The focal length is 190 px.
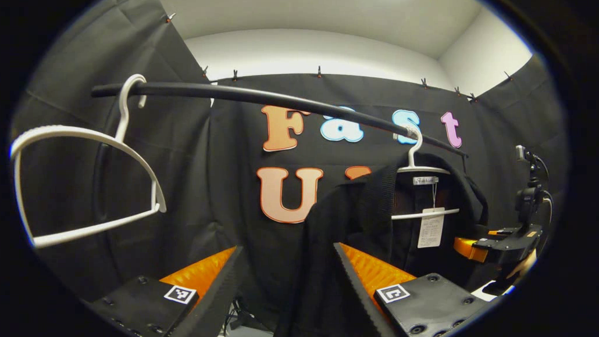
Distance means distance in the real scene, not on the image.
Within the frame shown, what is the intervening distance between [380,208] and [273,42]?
2202mm

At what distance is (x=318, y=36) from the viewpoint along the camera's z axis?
5.263ft

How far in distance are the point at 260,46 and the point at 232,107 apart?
1.312 m

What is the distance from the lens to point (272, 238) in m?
0.921

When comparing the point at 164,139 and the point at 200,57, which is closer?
the point at 164,139

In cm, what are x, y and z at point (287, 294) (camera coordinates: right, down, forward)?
(-5.5, 87.5, 88.5)

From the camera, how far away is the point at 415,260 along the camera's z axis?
0.883ft

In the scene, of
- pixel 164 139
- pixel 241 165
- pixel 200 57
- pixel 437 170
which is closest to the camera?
pixel 437 170

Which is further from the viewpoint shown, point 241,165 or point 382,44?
point 382,44

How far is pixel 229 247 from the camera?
0.874 meters

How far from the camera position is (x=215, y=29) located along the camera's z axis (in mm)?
1616

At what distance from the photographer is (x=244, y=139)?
1.001 meters

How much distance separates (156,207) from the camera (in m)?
0.252

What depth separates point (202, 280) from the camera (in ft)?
0.275

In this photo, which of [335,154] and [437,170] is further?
[335,154]

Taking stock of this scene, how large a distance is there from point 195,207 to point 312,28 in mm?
2534

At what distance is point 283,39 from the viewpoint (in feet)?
5.398

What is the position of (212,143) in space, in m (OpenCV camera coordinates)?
(-0.486, -0.160, 0.954)

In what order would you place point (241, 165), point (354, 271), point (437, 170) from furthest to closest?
point (241, 165) → point (437, 170) → point (354, 271)

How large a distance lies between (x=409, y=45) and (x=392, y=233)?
114.75 inches

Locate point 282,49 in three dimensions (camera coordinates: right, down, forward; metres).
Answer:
(-0.152, -1.428, 1.591)

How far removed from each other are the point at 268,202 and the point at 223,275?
83.3cm

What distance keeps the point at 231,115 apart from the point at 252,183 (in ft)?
1.590
